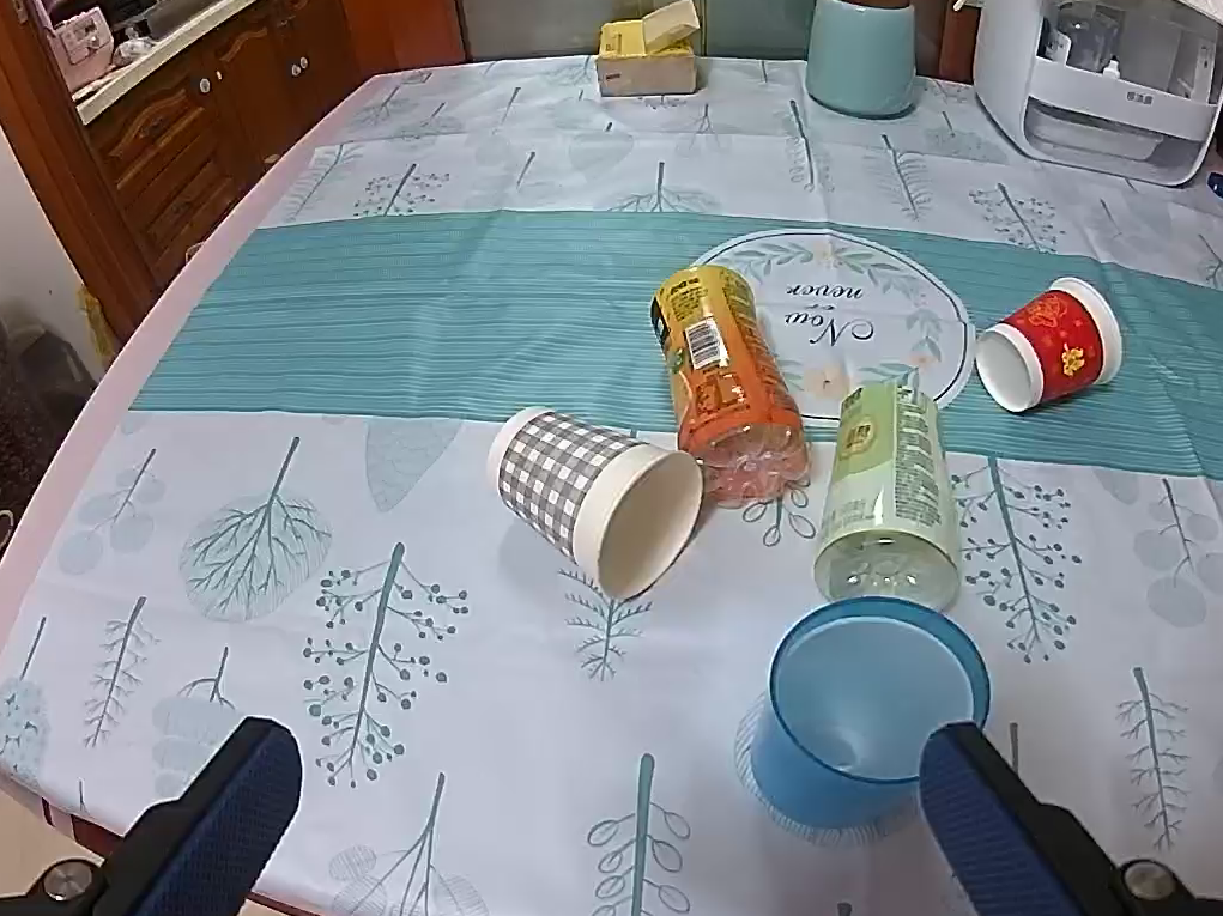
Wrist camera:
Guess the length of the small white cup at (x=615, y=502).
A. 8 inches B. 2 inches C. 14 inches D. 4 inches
D
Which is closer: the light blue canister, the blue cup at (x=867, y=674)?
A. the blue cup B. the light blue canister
A
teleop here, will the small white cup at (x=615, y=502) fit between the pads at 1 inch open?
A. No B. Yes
A
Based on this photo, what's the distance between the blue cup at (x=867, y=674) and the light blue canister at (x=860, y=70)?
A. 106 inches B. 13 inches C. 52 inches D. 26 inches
D
